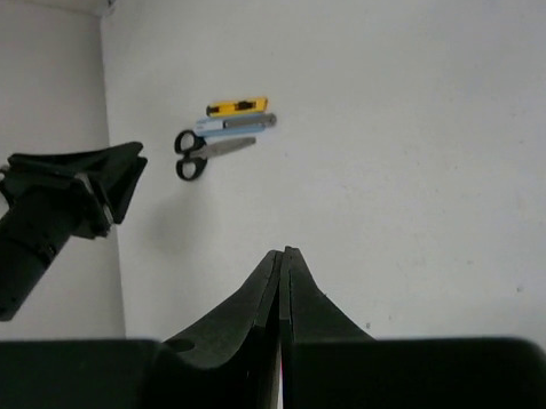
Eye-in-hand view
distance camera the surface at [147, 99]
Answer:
Somewhere near 66.4 cm.
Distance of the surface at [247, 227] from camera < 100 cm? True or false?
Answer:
true
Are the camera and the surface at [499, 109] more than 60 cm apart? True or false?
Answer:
false
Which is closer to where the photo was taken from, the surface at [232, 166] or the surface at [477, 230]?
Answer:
the surface at [477, 230]
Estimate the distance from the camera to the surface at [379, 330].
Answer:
I'd estimate 35.5 cm.
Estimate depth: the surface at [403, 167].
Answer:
33.1 cm.
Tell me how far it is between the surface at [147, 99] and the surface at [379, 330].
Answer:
Estimated: 48.0 cm.
